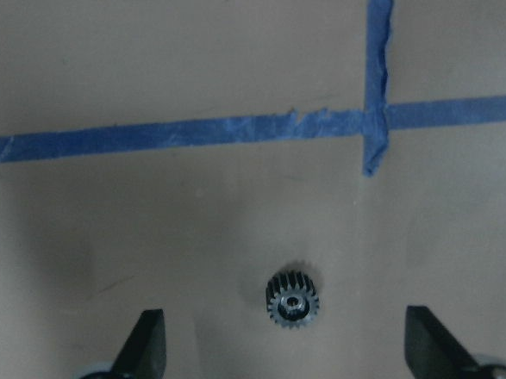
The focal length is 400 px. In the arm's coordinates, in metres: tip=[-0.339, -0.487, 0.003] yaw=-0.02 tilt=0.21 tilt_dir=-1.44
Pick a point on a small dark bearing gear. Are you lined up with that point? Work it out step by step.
Small dark bearing gear: at (293, 302)
Where the gripper would land: (280, 307)
Offset right in the image ≈ 0.005 m
Offset up in the image ≈ 0.000 m
Image right, in the arm's axes = (cos(yaw), sin(yaw)) = (cos(-0.02), sin(-0.02)) = (1.000, -0.020)
Image up, in the arm's axes = (-sin(yaw), cos(yaw)) = (0.020, 1.000)
Move = offset right × image right + offset up × image up = 0.005 × (1.000, -0.020) + 0.000 × (0.020, 1.000) = (0.005, 0.000) m
Goal = tip + move = (-0.339, -0.487) + (0.005, 0.000) = (-0.334, -0.487) m
Length of the move = √(0.005² + 0.000²) = 0.005 m
Lined up (within 0.02 m)? 0.005 < 0.02, so yes
